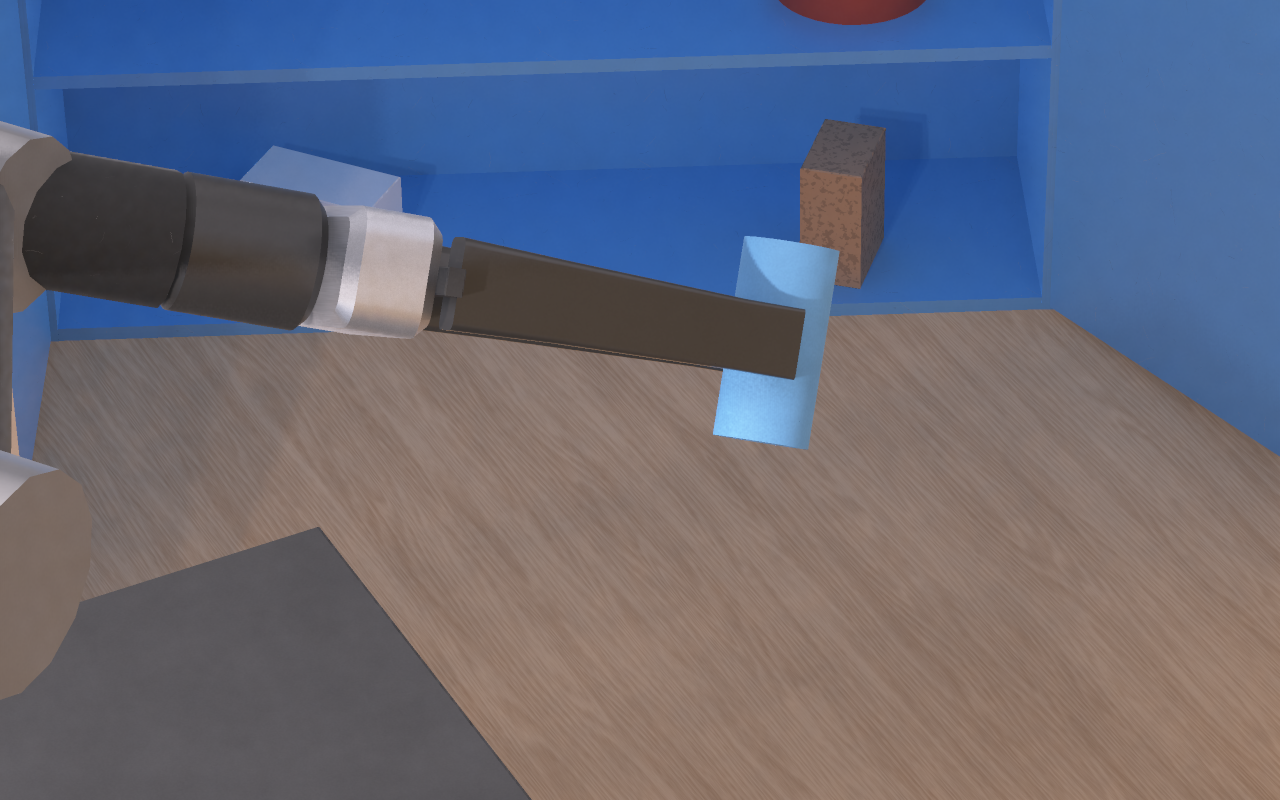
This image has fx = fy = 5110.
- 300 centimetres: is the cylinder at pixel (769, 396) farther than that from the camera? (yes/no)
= No.
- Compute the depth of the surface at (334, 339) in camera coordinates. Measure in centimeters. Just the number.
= 331
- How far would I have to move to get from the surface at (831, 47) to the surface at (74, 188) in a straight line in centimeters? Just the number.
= 171
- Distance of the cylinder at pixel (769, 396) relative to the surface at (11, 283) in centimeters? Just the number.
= 29
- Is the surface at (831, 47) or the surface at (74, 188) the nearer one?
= surface at (74, 188)
